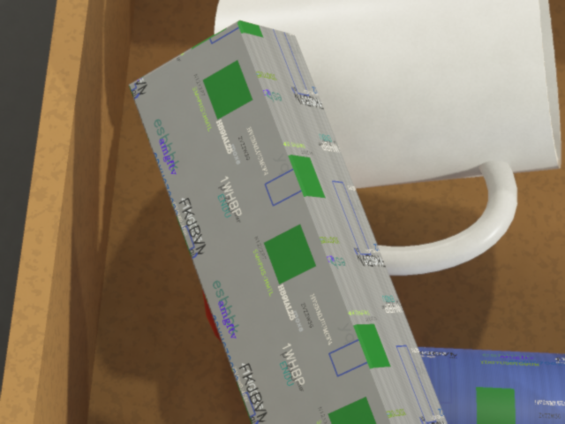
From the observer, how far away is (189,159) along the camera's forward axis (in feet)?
1.802

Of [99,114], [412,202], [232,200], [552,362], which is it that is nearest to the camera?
[232,200]

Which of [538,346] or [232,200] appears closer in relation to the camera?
[232,200]

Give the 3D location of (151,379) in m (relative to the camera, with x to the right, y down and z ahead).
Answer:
(-0.049, 0.063, 0.658)

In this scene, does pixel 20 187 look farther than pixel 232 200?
Yes

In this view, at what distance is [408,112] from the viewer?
0.596 m

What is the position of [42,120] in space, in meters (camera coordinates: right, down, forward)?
(-0.079, -0.030, 0.577)

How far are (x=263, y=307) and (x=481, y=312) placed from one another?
162mm

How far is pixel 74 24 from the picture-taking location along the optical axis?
597 millimetres

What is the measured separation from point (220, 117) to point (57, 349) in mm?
93

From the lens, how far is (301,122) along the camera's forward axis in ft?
1.800

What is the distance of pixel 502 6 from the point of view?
58.9 centimetres

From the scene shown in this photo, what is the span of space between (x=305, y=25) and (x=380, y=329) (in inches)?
4.96

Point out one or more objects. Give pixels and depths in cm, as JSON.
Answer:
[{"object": "mug", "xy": [429, 97], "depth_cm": 59.3}]

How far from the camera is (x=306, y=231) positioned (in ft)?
1.731

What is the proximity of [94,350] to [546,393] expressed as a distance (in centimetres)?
18.2

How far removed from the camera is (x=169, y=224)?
69.2cm

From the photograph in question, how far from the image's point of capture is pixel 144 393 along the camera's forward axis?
25.80 inches
